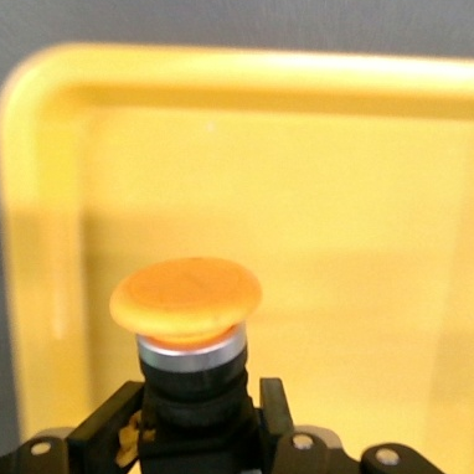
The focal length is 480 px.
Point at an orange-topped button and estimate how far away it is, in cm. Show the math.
Pixel: (184, 302)
Edge pixels: (111, 302), (258, 302)
Apparent span = 258 − 111 = 147 px
True span ≈ 4.2 cm
Depth = focal length × true span ÷ apparent span = 480 × 4.2 ÷ 147 = 13.7 cm
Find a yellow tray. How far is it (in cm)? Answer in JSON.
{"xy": [415, 207], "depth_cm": 24.1}
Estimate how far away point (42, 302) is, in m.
0.23
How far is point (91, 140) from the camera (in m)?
0.23
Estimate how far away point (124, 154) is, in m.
0.23
